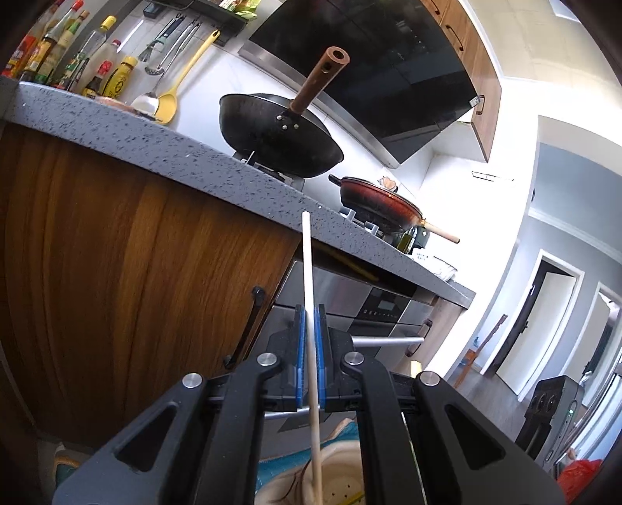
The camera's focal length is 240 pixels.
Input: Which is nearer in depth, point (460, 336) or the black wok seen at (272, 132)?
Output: the black wok seen at (272, 132)
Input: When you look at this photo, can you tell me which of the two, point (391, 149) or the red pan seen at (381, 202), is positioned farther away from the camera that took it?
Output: point (391, 149)
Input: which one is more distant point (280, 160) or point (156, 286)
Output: point (280, 160)
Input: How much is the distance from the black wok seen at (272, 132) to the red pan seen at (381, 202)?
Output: 0.412 m
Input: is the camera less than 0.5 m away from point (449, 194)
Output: no
